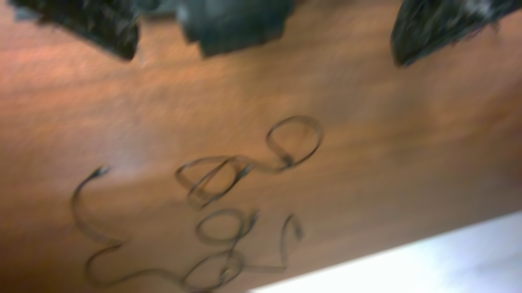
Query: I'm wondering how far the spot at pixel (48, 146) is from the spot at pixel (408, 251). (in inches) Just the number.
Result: 37.3
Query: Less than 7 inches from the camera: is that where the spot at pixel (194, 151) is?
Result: No.
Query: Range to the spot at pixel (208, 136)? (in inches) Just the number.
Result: 16.6
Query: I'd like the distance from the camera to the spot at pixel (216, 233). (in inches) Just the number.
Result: 22.3
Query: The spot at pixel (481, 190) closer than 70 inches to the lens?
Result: Yes.
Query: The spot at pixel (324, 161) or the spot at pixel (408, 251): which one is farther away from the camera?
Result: spot at pixel (408, 251)
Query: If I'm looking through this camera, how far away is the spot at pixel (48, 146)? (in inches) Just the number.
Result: 14.4
